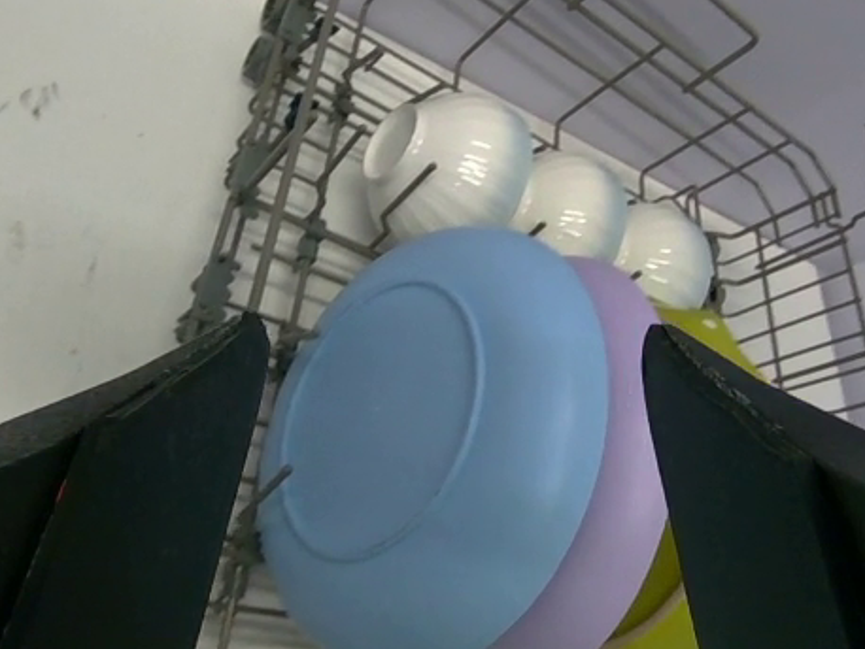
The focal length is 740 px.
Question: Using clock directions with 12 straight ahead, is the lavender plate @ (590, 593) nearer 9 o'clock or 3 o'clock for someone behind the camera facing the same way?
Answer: 3 o'clock

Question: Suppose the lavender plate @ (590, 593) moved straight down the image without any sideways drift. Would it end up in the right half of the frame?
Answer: yes

